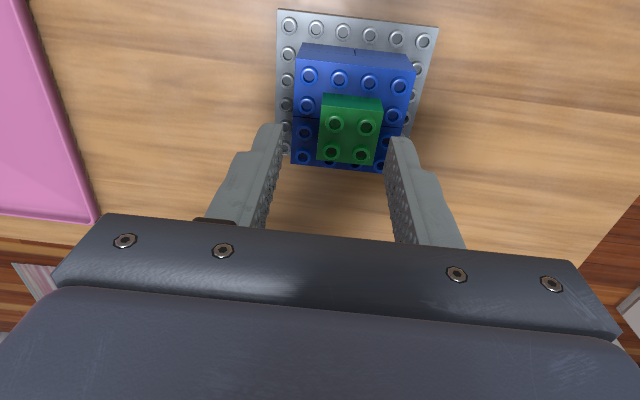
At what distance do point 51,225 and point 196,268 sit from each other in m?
0.339

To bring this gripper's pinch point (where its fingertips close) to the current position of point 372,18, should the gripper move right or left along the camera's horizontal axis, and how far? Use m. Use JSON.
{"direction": "right", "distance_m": 0.024}

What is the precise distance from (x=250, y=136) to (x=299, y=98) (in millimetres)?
77

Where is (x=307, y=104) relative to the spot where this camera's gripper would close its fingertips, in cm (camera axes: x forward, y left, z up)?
(2.6, 1.4, 2.9)

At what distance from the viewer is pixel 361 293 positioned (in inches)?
2.62

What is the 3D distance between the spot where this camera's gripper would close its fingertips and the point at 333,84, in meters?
0.039

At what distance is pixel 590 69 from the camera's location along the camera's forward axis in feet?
0.695

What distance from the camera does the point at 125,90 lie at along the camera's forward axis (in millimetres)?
236

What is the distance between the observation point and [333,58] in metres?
0.181

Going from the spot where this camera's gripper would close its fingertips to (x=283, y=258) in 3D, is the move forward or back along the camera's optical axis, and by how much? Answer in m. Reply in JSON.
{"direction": "back", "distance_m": 0.090}

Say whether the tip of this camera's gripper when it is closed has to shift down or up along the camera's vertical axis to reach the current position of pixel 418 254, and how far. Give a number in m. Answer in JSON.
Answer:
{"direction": "down", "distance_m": 0.037}

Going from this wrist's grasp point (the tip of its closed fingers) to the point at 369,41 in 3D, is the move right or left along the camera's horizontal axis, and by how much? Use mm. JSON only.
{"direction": "right", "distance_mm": 22}

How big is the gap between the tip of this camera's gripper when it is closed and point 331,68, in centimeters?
4.7

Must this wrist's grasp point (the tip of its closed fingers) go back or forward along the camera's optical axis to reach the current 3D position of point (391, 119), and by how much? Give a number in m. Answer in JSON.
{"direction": "forward", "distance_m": 0.028}

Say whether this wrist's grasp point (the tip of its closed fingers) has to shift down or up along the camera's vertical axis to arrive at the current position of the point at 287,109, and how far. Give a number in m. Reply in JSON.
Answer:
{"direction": "up", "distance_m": 0.037}

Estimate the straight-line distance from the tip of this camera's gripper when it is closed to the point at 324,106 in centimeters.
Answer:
2.4

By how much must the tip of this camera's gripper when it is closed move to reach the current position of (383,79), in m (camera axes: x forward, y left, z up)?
(0.017, -0.027, 0.039)

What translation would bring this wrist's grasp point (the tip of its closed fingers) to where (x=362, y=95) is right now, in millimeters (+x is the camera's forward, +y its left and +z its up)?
(22, -16, 32)

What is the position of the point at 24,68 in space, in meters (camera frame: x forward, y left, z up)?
(0.227, 0.199, 0.088)

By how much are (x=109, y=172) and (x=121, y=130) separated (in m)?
0.045
